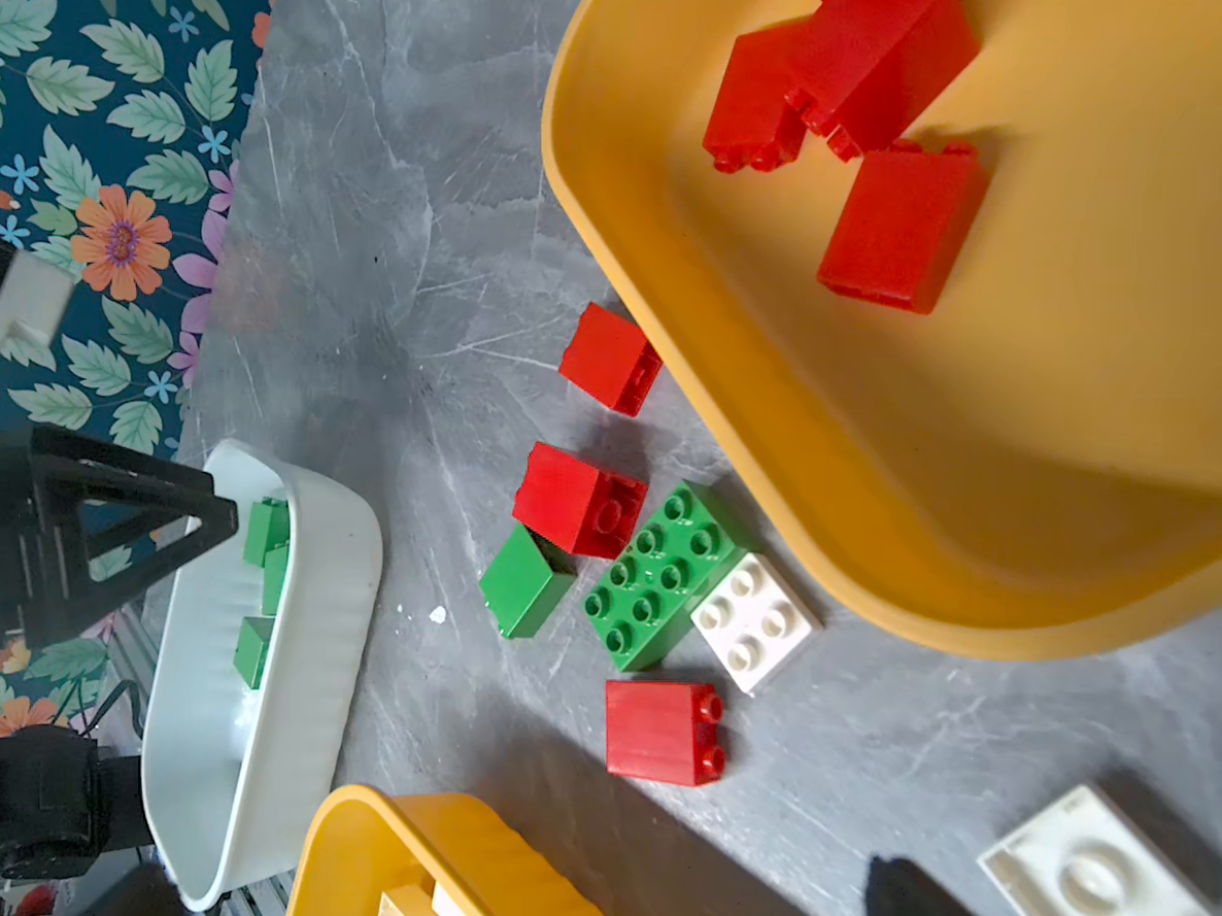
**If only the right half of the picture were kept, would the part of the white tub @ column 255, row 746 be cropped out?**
yes

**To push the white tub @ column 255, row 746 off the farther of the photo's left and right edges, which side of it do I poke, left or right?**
left

